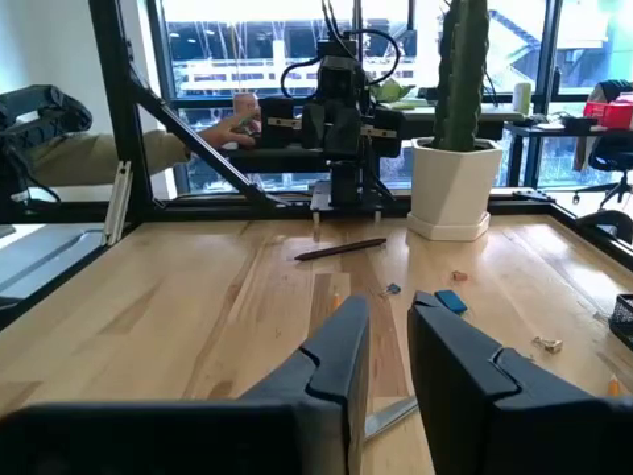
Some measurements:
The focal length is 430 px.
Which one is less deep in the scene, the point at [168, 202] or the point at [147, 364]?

Should be the point at [147, 364].

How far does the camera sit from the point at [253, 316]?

Looks like 46.5 cm.

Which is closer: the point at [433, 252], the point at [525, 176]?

The point at [433, 252] is the nearer one.

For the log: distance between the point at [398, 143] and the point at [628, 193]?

That's roughly 360.9 cm.

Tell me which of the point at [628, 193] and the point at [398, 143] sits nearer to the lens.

The point at [398, 143] is closest.

